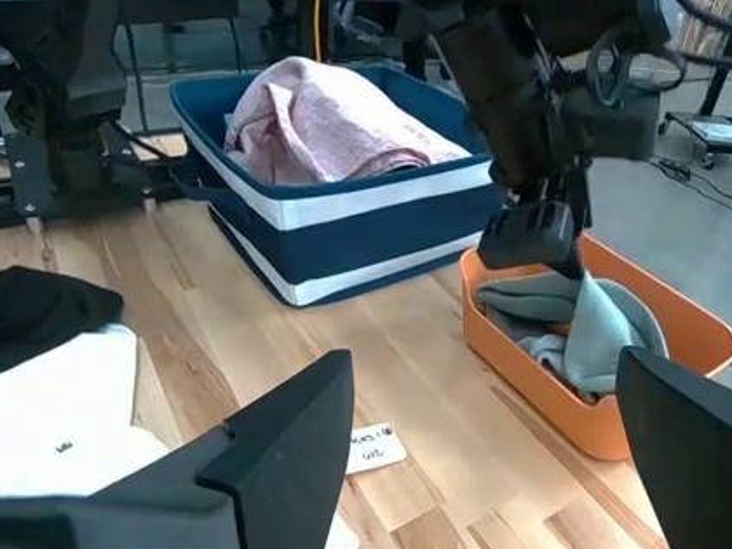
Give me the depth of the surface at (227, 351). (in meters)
0.483 meters
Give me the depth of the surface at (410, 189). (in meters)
0.491 meters
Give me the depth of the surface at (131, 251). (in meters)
0.597 meters
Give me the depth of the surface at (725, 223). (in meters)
2.604 meters
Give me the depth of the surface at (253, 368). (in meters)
0.469 meters
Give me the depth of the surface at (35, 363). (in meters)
0.416 meters
